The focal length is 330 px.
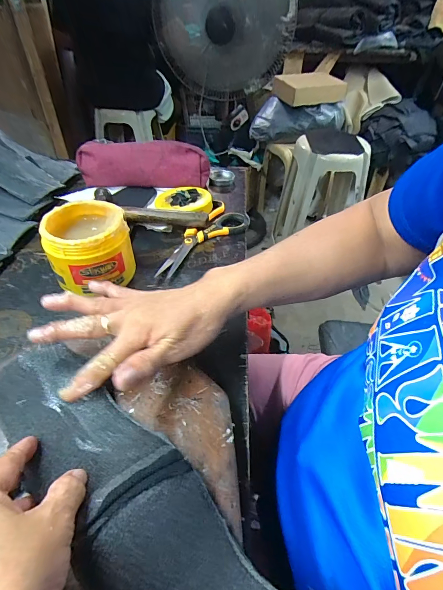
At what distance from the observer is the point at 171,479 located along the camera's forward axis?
0.225 metres

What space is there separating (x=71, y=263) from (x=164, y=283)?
0.115m

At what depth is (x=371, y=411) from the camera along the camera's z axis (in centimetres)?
20.8

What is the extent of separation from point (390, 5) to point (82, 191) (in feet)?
5.280

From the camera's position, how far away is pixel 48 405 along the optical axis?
280 mm

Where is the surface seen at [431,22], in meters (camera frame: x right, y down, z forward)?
(0.914, -1.186, 1.443)

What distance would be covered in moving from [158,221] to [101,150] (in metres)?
0.185

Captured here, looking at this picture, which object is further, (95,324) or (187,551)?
(95,324)

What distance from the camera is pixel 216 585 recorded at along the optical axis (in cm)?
19.7

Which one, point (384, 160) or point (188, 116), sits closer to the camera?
point (384, 160)

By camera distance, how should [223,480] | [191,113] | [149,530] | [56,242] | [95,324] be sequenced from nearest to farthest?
[149,530] → [223,480] → [95,324] → [56,242] → [191,113]

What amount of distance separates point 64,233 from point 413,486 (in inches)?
16.48

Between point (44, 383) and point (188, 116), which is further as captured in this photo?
point (188, 116)

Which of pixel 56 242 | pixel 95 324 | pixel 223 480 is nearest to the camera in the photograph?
pixel 223 480

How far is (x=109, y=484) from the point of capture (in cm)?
21.4

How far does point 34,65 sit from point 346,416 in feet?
5.086

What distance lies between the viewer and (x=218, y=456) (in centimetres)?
26.2

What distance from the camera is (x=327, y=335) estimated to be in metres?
0.666

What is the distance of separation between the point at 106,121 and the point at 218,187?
122.4 centimetres

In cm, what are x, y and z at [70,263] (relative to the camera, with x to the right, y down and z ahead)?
(-16.3, -3.5, 35.9)

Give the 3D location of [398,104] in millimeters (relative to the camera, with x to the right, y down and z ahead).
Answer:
(795, -855, 1488)

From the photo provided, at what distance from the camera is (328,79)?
4.712 ft

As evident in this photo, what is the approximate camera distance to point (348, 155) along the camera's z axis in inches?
45.45
